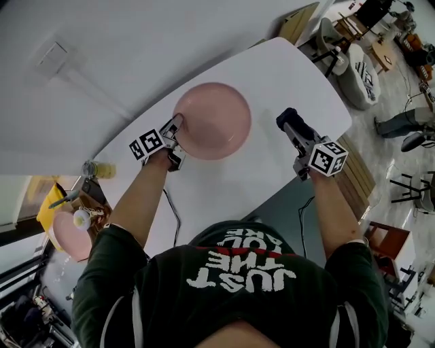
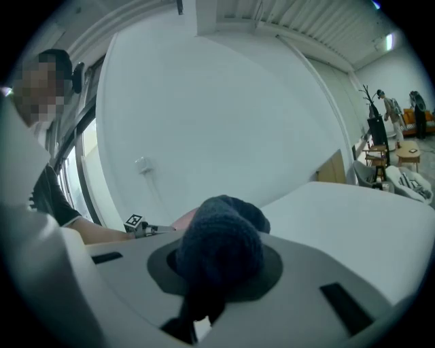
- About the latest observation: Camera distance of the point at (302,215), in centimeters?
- 29.9 cm.
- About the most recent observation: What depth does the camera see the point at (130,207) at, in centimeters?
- 55.3 cm.
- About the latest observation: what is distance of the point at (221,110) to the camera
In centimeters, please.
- 57.9 cm.
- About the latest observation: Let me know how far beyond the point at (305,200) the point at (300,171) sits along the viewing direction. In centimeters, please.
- 27.1 cm.
